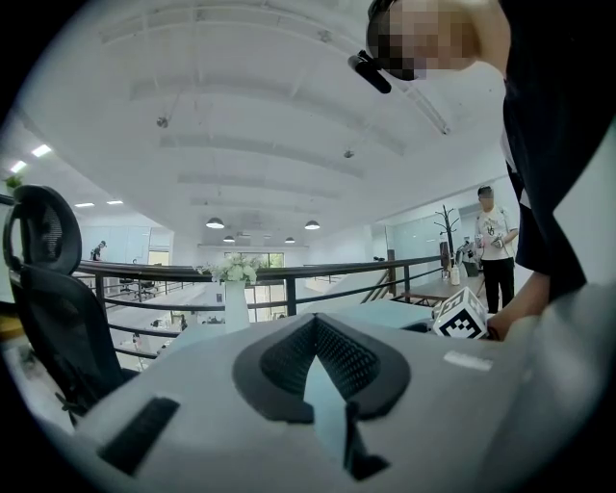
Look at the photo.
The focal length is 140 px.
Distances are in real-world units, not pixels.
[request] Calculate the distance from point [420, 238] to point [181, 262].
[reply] Around 8.00 m.
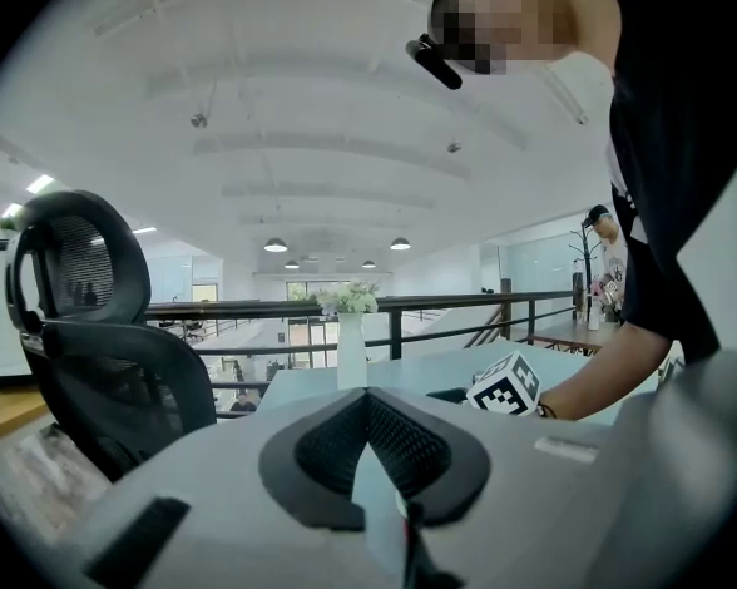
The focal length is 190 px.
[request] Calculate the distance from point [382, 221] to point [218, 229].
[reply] Around 4.36 m.
